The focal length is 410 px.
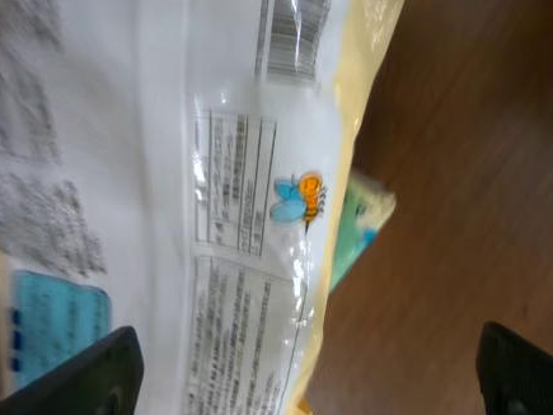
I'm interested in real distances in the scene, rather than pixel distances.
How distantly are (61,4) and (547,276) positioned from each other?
0.218m

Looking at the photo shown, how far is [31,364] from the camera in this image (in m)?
0.160

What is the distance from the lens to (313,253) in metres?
0.118

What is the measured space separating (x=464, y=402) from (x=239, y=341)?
0.462ft

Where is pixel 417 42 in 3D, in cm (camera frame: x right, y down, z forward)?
(5.7, -6.7, 16.1)

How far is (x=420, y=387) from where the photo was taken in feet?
0.663

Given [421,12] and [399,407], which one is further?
[399,407]

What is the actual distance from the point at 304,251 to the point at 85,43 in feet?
0.247

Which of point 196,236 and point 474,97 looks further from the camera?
point 474,97

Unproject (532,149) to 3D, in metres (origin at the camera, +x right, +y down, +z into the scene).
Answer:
(0.114, -0.026, 0.173)

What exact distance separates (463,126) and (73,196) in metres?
0.149

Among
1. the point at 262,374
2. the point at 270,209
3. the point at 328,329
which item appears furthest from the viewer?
the point at 328,329

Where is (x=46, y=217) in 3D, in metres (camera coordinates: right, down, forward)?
(-0.069, 0.003, 0.130)

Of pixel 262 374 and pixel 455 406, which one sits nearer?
pixel 262 374

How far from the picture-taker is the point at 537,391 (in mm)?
68

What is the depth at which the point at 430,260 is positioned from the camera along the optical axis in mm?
185

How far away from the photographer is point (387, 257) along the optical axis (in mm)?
184

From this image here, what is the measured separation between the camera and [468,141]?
0.172 m

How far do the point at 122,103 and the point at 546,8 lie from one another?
16.8 centimetres

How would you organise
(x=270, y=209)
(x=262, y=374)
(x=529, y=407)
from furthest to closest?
1. (x=262, y=374)
2. (x=270, y=209)
3. (x=529, y=407)

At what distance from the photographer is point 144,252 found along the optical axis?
0.426ft

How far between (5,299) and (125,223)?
2.52 inches

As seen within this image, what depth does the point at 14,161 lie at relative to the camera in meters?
0.120
